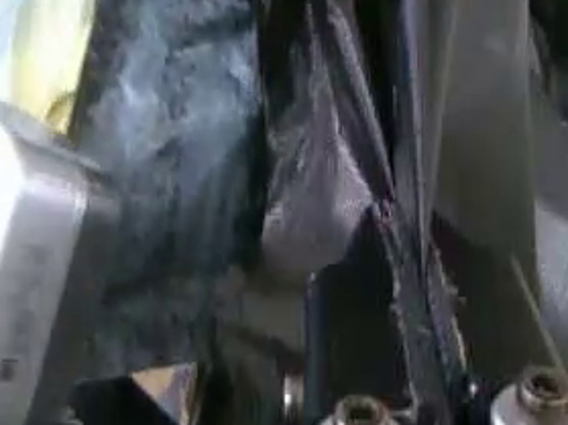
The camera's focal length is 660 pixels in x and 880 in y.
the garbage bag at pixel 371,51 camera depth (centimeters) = 13.0
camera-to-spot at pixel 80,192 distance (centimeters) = 12.6
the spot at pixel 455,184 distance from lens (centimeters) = 13.0
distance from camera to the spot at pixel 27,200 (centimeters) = 11.7
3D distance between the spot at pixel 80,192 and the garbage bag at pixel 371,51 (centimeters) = 5.9
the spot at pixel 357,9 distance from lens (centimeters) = 13.1
